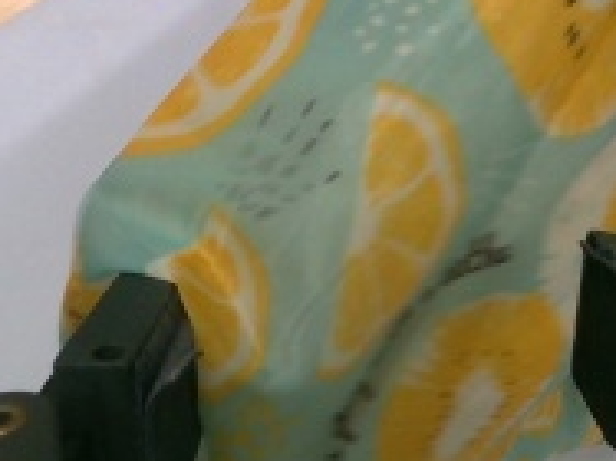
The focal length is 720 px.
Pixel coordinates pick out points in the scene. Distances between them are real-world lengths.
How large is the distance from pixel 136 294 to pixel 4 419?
25 mm

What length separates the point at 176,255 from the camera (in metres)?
0.097

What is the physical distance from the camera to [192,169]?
10.6cm

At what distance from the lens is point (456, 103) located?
0.334ft

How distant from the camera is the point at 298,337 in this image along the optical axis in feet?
0.313

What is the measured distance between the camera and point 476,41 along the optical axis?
0.103 meters

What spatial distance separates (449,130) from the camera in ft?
0.333

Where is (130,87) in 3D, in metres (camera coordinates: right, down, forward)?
(-0.097, -0.079, 0.397)

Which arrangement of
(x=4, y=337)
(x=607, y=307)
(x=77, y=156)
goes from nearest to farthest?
(x=607, y=307), (x=4, y=337), (x=77, y=156)

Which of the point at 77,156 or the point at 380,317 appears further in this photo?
the point at 77,156

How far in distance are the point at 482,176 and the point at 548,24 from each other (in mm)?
30

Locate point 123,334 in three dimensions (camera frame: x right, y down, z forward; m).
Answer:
(-0.021, 0.012, 0.081)

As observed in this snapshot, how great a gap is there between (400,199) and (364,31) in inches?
1.09

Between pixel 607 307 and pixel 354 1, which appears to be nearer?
pixel 607 307

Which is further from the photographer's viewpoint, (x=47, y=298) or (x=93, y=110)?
(x=93, y=110)

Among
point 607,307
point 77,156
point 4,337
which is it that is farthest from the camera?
point 77,156

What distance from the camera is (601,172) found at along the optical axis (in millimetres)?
136

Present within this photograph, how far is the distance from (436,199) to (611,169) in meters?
0.054

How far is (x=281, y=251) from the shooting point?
0.096 metres

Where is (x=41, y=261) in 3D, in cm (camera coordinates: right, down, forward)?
(-12.9, 1.5, 34.9)

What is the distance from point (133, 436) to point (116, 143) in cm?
32.2

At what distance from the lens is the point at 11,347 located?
330 millimetres

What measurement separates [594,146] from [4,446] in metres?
0.111
